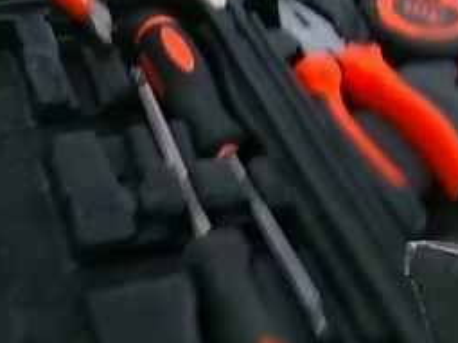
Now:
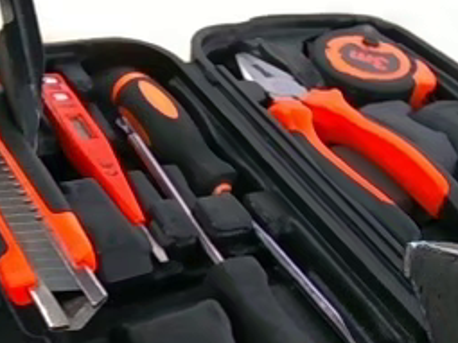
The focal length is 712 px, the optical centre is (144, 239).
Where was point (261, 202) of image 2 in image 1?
[263, 169]
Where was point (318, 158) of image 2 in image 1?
[334, 126]
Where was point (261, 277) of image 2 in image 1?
[240, 254]
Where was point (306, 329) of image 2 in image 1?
[275, 312]
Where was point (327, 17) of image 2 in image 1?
out of view
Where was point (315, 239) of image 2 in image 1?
[310, 215]
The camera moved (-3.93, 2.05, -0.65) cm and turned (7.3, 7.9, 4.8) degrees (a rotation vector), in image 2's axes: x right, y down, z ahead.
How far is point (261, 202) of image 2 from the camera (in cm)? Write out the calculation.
Match in image 1: (263, 169)
Lens distortion: small
Without the rotation = (263, 169) rotated by (-7.3, -7.9, -4.8) degrees = (161, 255)
Parallax in x = 161 − 261 = -100 px
Pixels from centre = 161 − 144 = 17 px
Depth = (focal length × move right − pixels from centre × move ahead) ÷ parallax = (712 × (-3.93) − 17 × (-0.65)) ÷ (-100) = (-2798.16 − (-11.05)) ÷ (-100) = -2787.11 ÷ (-100) = 27.9 cm
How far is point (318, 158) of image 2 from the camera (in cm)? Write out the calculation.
Match in image 1: (334, 126)
Lens distortion: small
Without the rotation = (334, 126) rotated by (-7.3, -7.9, -4.8) degrees = (224, 209)
Parallax in x = 224 − 318 = -94 px
Pixels from centre = 224 − 144 = 80 px
Depth = (focal length × move right − pixels from centre × move ahead) ÷ parallax = (712 × (-3.93) − 80 × (-0.65)) ÷ (-94) = (-2798.16 − (-52)) ÷ (-94) = -2746.16 ÷ (-94) = 29.2 cm
